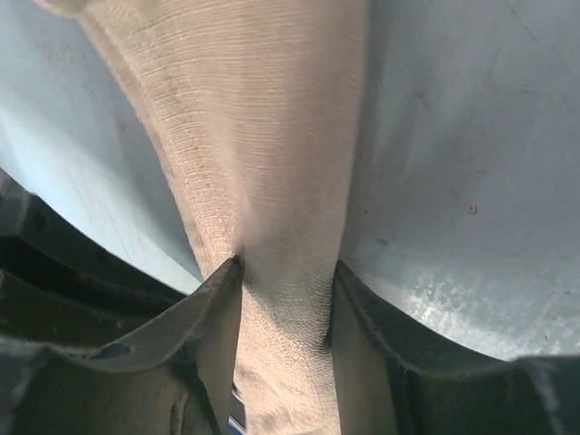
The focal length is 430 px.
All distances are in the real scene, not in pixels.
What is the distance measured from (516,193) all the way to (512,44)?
0.034 meters

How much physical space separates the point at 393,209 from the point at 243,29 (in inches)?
2.58

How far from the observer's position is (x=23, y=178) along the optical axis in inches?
14.85

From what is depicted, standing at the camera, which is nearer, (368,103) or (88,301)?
(368,103)

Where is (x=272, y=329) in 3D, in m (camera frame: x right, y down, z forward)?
(-0.006, 0.040, 0.150)

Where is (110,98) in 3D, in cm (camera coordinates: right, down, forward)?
(-8.6, -5.7, 20.3)

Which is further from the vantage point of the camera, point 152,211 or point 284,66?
point 152,211

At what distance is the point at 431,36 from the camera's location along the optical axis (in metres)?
0.095

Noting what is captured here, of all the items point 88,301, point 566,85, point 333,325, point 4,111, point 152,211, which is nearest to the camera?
point 566,85

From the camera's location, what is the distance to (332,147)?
0.117 metres

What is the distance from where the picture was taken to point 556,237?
10.0 centimetres

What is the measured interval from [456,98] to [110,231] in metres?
0.260

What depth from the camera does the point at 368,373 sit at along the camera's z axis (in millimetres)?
77

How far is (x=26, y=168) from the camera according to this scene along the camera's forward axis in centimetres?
35.5

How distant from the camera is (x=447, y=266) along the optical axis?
124 mm

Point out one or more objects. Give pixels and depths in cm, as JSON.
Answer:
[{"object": "cloth", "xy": [262, 130], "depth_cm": 11.9}]

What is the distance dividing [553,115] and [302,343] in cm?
10.0

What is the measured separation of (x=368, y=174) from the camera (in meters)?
0.126
